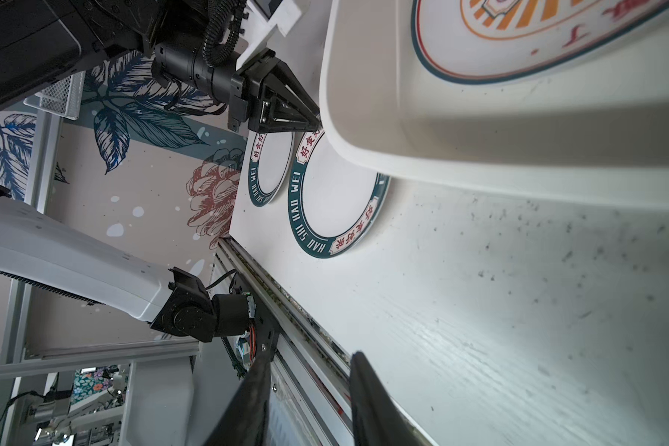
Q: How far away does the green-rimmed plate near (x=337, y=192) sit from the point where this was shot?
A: 30.0 cm.
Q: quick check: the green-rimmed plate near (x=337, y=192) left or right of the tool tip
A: Confirmed: right.
